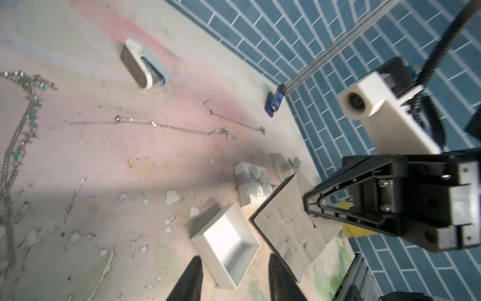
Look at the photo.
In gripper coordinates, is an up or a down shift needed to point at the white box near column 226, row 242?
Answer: down
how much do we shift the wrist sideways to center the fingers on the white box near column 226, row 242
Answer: left 1.3cm
